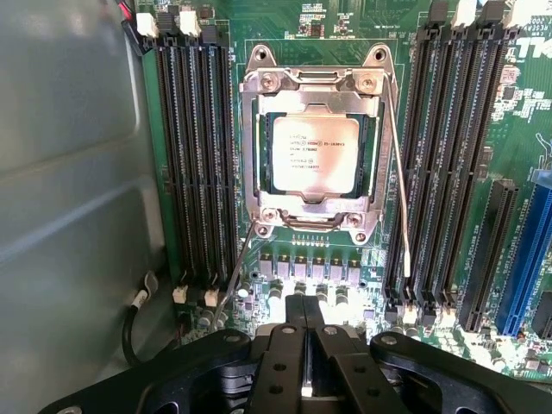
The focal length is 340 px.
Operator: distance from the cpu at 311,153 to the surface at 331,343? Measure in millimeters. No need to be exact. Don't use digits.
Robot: One hundred one millimetres.
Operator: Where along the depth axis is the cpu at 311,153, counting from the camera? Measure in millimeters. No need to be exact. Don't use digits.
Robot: One hundred seventy-four millimetres.
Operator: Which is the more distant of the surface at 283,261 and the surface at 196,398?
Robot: The surface at 283,261.
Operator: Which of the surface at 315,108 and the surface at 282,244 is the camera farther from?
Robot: The surface at 282,244.
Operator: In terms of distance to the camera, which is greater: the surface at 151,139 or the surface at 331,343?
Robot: The surface at 151,139.
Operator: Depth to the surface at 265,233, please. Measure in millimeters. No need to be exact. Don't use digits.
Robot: Two hundred four millimetres.
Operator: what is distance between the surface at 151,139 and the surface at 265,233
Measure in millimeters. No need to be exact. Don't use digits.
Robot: Eighty-five millimetres.
